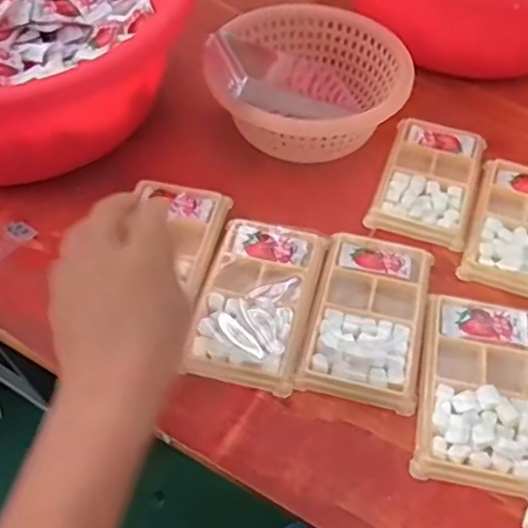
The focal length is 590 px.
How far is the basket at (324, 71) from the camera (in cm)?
51.8
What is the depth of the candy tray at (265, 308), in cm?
42.7
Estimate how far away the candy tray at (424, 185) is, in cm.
50.8
